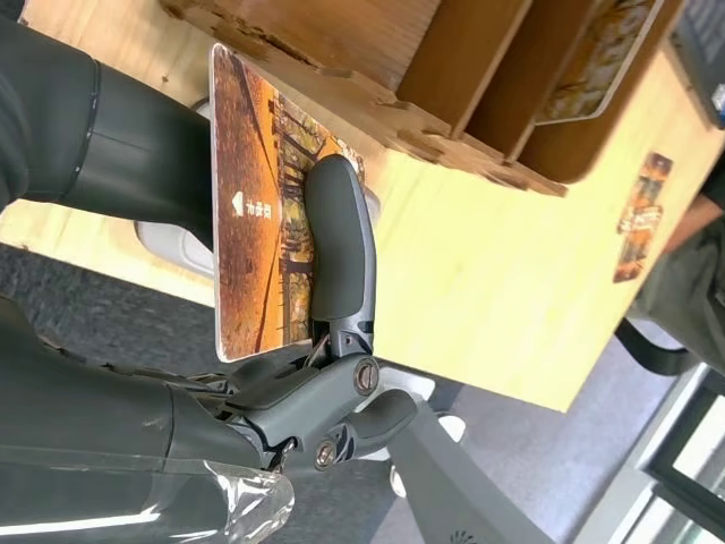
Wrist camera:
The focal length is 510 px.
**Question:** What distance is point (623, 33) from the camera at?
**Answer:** 0.227 m.

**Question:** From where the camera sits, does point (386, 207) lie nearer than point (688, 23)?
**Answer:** Yes.

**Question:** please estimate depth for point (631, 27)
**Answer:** 0.225 m.

